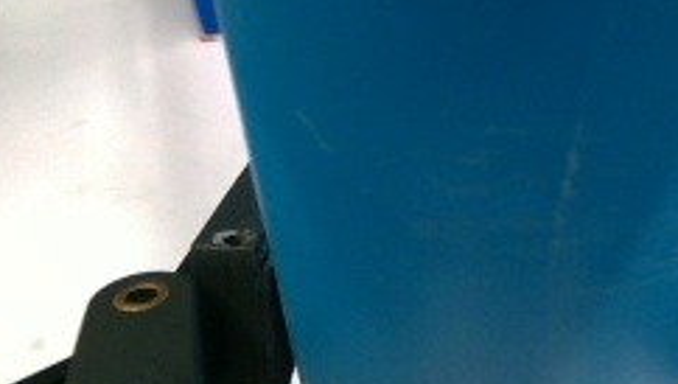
What's the distance to the spot at pixel (586, 323) from the camera position (centimeters)? No need to be exact.
approximately 6 centimetres
the spot at pixel (74, 4) vs the spot at pixel (200, 203), which is further away
the spot at pixel (74, 4)
does the spot at pixel (152, 1) sit closer to the lens than the spot at pixel (303, 138) does
Return a boolean.
false
depth from camera for the spot at pixel (525, 91)
In centimeters, please. No need to be exact.
approximately 4 centimetres
